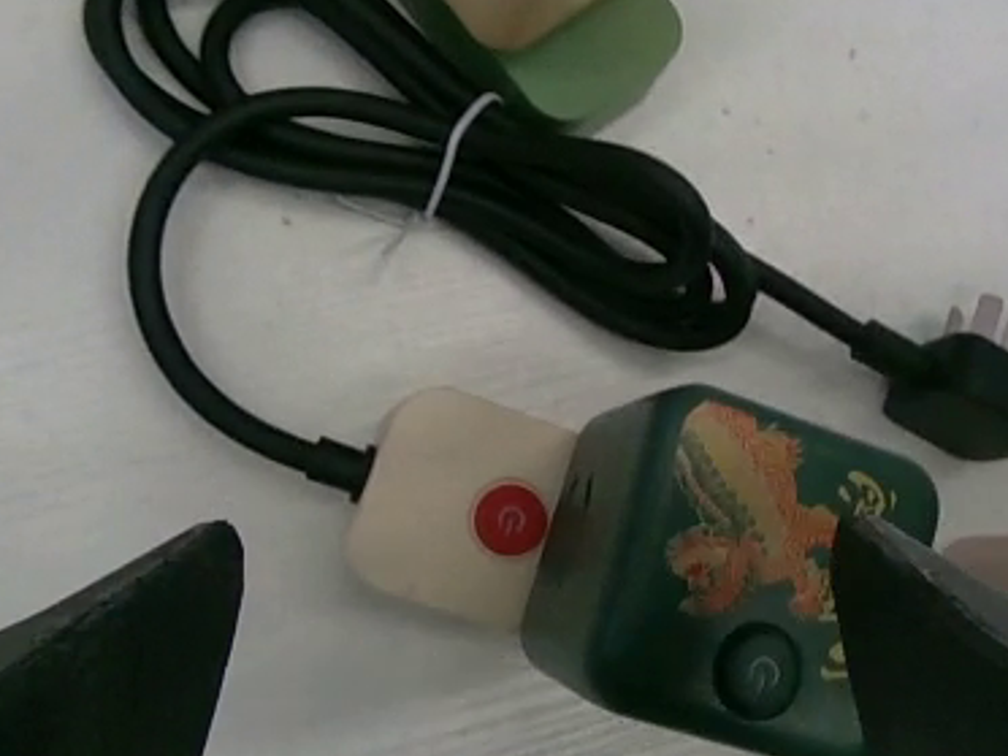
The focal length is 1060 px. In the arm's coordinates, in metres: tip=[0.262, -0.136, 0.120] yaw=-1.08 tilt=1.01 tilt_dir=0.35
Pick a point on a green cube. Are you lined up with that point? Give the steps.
Green cube: at (730, 570)
Where the gripper would land if lowered vertically: (456, 532)
Offset right in the image ≈ 0.037 m
Offset up in the image ≈ -0.006 m
Image right, in the arm's axes = (cos(yaw), sin(yaw)) = (cos(-1.08), sin(-1.08)) = (0.471, -0.882)
Image up, in the arm's axes = (-sin(yaw), cos(yaw)) = (0.882, 0.471)
Move = offset right × image right + offset up × image up = 0.037 × (0.471, -0.882) + (-0.006) × (0.882, 0.471) = (0.012, -0.035) m
New position = tip + move = (0.262, -0.136) + (0.012, -0.035) = (0.274, -0.171) m
Distance to move = √(0.012² + (-0.035)²) = 0.037 m
Lined up (within 0.02 m)? 0.037 ≥ 0.02, so no
